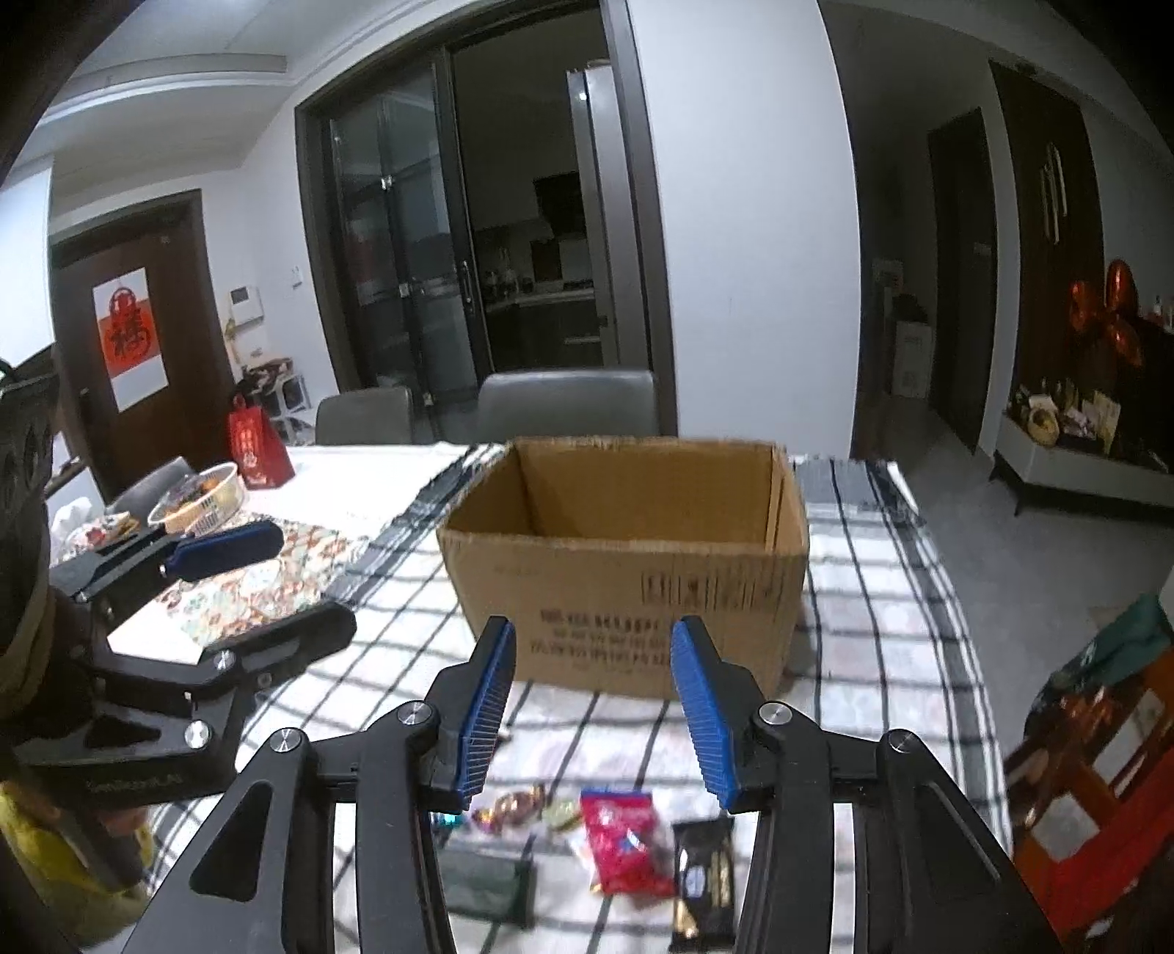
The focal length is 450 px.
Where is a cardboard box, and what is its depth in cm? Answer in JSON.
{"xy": [585, 597], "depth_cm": 27.8}
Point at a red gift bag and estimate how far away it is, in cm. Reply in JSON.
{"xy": [258, 452], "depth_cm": 78.5}
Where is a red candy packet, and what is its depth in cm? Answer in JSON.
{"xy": [621, 823], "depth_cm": 21.9}
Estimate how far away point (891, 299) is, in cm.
267.7
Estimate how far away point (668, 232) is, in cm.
117.3
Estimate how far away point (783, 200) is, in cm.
100.4
